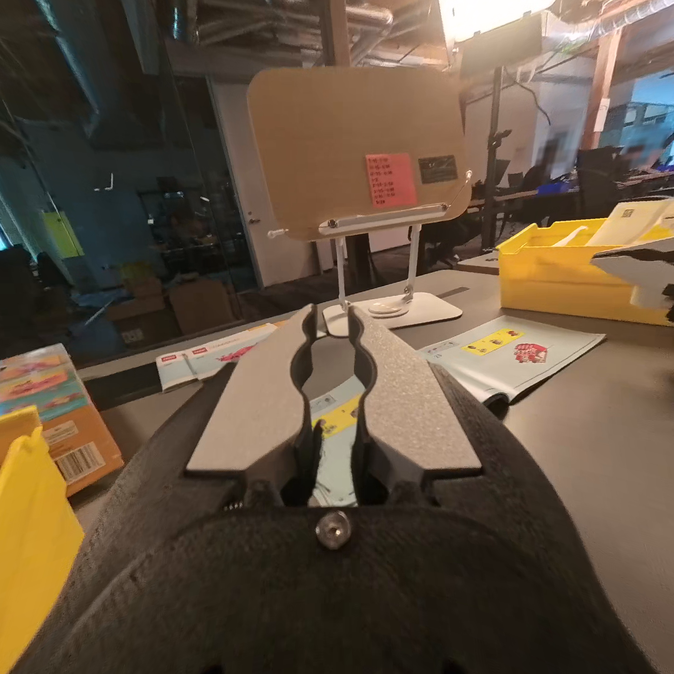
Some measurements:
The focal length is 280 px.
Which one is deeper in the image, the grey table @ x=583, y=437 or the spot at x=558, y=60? spot at x=558, y=60
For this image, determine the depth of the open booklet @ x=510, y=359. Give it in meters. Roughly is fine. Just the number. 0.3
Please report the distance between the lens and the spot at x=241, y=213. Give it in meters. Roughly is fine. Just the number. 3.7
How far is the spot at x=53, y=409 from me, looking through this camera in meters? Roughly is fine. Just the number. 0.2
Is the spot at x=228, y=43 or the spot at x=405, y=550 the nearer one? spot at x=405, y=550
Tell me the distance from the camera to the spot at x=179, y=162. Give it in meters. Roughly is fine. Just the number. 3.7
